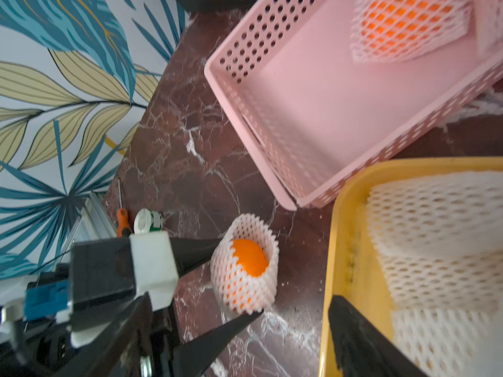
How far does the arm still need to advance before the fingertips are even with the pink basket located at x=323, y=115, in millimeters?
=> About 235 millimeters.
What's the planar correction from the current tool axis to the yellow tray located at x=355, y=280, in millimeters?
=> Aligning the claw with the yellow tray located at x=355, y=280 in the tool frame takes 125 millimeters right and 99 millimeters down.
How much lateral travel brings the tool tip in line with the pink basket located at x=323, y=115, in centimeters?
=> Roughly 11.4 centimeters right for the pink basket located at x=323, y=115.
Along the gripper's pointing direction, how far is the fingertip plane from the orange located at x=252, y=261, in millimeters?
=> 68 millimeters or so.
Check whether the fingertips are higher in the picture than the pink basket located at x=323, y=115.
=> No.
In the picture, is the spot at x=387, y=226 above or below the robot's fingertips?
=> The spot at x=387, y=226 appears above the robot's fingertips in the picture.
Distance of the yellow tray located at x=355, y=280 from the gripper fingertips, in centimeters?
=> Estimated at 18.8 centimeters.
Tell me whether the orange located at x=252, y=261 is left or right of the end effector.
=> Right, I think.
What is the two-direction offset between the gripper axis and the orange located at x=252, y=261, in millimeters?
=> The in-plane displacement from the gripper axis to the orange located at x=252, y=261 amounts to 11 millimeters right and 42 millimeters down.
